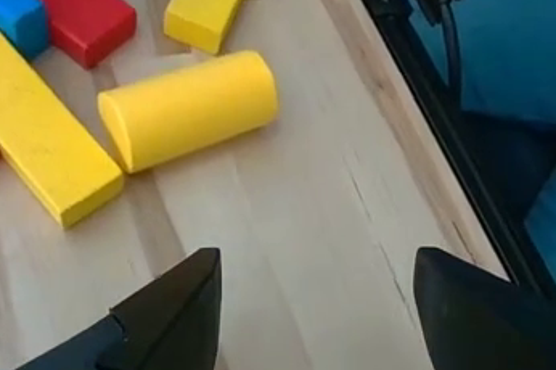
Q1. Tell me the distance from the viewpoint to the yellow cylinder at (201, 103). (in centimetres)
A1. 18.2 centimetres.

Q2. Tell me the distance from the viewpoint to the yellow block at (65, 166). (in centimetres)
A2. 17.1 centimetres.

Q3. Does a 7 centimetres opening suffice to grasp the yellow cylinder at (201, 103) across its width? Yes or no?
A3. Yes.

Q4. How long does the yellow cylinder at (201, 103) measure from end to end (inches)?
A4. 2.5 inches.

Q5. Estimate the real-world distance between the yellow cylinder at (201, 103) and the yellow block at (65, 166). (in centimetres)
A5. 5.0 centimetres.

